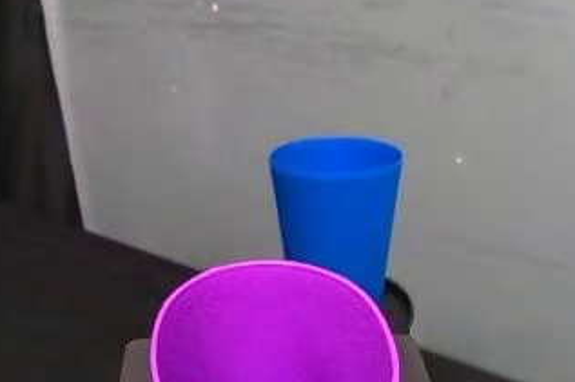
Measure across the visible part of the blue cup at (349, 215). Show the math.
Physical span ≈ 5.2 cm
Edge pixels: (278, 205), (393, 222)
Span in pixels = √((393 - 278)² + (222 - 205)²) = 116 px
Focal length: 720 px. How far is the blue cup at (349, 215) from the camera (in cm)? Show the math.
Distance from the camera = focal length · physical span / span in pixels = 720 · 5.2 / 116 = 32.3 cm
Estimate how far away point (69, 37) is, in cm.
110.9
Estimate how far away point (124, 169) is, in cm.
110.5
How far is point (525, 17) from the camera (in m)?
0.644
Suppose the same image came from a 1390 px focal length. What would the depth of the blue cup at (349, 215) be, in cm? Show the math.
Distance from the camera = focal length · physical span / span in pixels = 1390 · 5.2 / 116 = 62.3 cm
